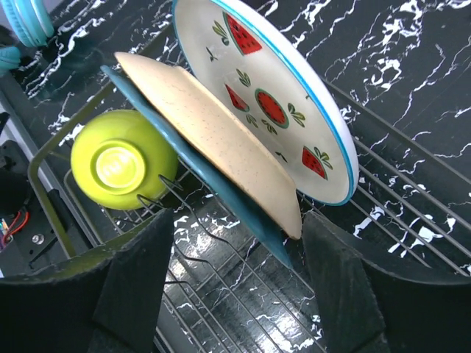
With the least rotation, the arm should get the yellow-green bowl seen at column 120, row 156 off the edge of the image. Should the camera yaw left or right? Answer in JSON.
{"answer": "right"}
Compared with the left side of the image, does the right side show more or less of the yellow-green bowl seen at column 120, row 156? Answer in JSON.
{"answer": "less"}
